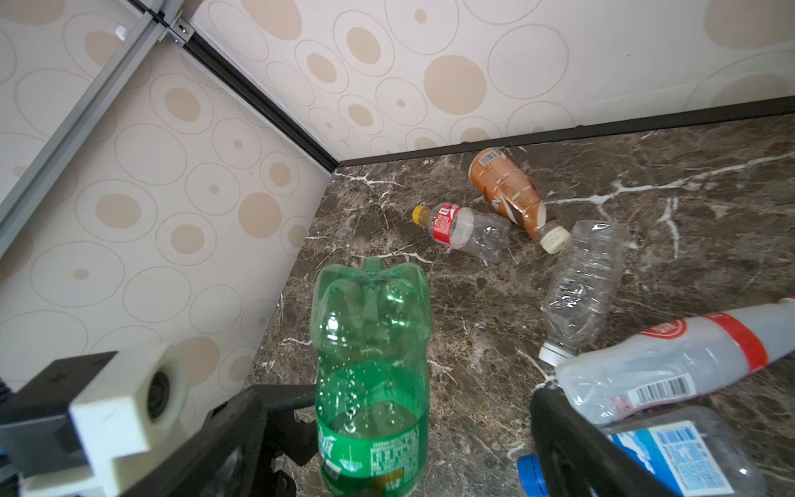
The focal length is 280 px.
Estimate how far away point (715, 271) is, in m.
0.27
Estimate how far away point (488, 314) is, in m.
0.38
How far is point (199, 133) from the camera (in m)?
0.58
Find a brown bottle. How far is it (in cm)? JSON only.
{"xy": [498, 178], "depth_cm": 38.2}
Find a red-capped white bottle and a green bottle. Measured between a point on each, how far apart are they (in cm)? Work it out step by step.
Red-capped white bottle: at (691, 356), depth: about 22.2 cm
Green bottle: at (371, 302), depth: about 12.5 cm
Gap across the image: about 25.4 cm
Depth gap = 22.2 - 12.5 = 9.7 cm
Distance = sqrt(gap across the image^2 + depth gap^2) = sqrt(25.4^2 + 9.7^2) = 27.2 cm
